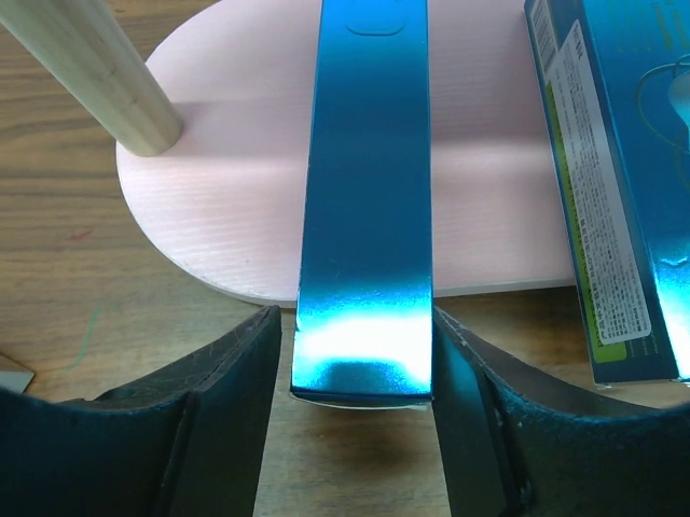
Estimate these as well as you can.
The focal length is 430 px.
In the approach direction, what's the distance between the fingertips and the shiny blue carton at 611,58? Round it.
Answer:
7cm.
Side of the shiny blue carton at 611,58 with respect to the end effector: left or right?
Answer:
Right.
